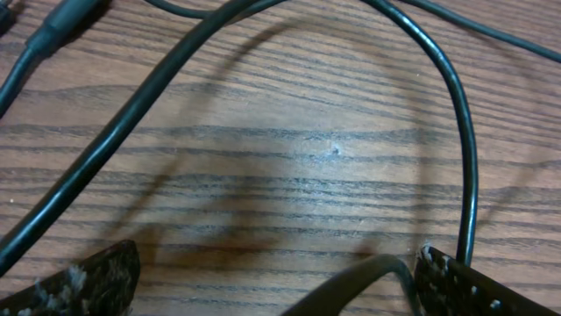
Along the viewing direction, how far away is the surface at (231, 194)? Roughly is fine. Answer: Close to 121 millimeters.
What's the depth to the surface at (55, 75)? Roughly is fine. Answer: 121 millimeters, roughly.
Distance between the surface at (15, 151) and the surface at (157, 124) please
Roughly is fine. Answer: It's about 58 millimeters.
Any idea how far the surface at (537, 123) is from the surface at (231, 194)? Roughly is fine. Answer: approx 149 millimeters
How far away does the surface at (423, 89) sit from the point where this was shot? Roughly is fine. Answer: The surface at (423, 89) sits about 134 millimeters away.
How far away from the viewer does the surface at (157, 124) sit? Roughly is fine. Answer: About 122 millimeters.
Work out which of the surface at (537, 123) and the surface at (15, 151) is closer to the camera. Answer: the surface at (15, 151)
